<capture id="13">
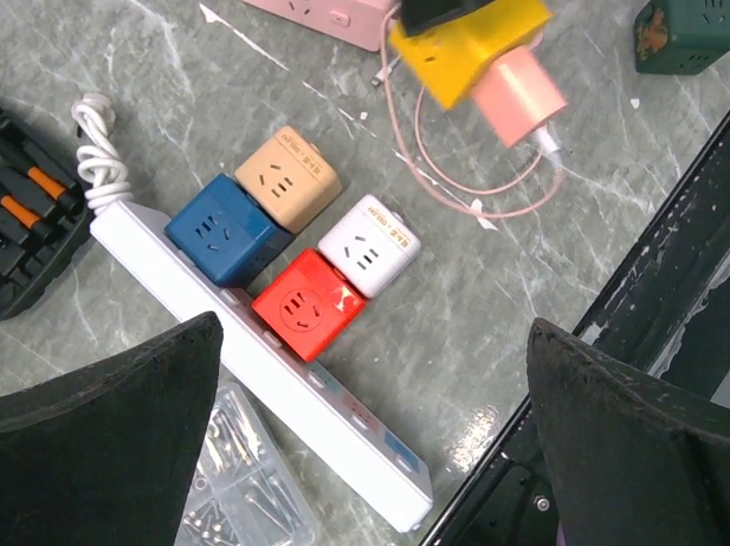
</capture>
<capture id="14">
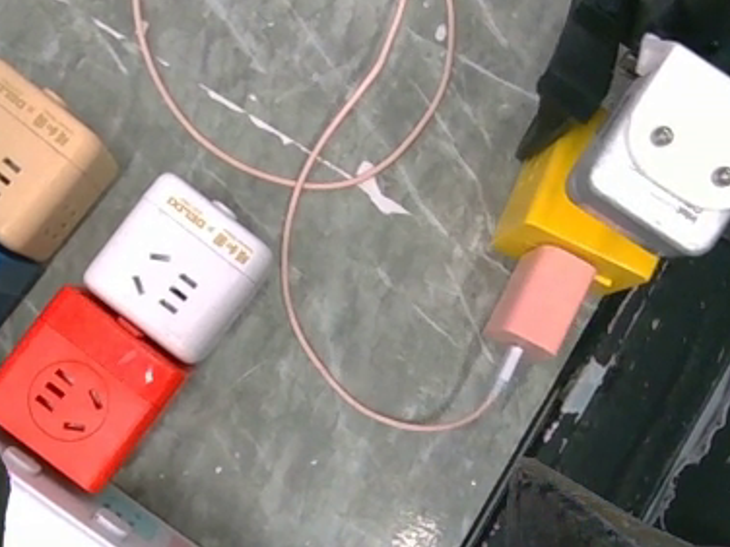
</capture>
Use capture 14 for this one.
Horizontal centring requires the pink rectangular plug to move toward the left.
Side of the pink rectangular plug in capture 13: right.
